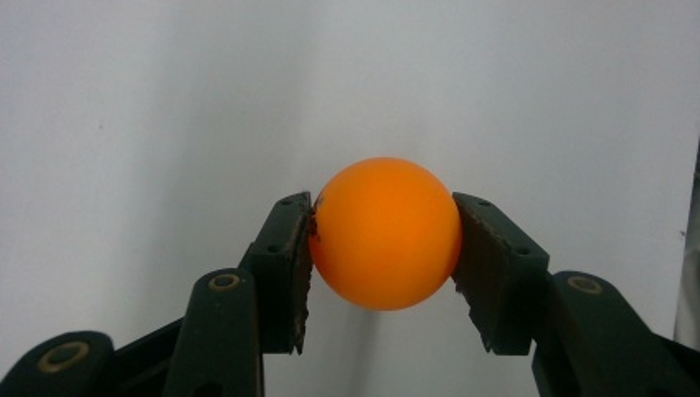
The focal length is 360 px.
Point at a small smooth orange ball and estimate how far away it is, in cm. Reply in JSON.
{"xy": [385, 235], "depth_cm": 7.1}
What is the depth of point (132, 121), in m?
0.163
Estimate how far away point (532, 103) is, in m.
0.154
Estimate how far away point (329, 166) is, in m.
0.158
